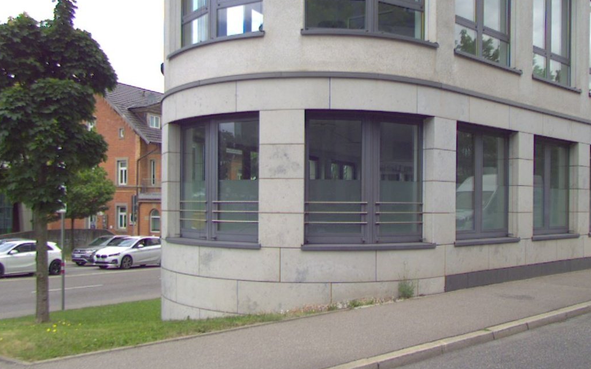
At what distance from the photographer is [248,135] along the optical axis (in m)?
9.07

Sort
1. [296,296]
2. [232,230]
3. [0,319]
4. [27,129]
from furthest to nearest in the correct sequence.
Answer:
1. [0,319]
2. [27,129]
3. [232,230]
4. [296,296]

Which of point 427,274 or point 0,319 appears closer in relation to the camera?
point 427,274

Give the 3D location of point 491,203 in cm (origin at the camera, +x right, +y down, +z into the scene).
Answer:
(366, 35, 1073)

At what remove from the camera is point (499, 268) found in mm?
10377

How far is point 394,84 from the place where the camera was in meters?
8.78

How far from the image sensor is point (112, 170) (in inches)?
1716

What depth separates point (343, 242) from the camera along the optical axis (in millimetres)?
8621

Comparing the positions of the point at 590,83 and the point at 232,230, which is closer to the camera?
the point at 232,230

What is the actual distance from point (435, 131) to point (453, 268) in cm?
218

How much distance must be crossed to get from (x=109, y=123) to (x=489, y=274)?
38446mm

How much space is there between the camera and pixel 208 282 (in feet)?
29.7

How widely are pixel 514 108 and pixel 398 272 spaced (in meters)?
4.22

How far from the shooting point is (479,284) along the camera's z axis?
9846 mm

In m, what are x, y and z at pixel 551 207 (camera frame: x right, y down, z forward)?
(5.44, 0.46, 12.23)

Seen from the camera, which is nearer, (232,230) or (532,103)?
(232,230)

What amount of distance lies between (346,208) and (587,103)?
744 centimetres

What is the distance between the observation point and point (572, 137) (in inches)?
504

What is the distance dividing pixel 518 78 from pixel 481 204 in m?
2.50

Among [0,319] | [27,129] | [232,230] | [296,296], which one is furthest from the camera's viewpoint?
[0,319]

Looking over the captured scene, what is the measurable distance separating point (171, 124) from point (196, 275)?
105 inches

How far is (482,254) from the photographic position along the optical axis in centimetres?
1005

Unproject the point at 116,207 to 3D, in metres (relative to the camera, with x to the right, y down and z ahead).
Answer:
(-13.55, 1.65, 43.31)
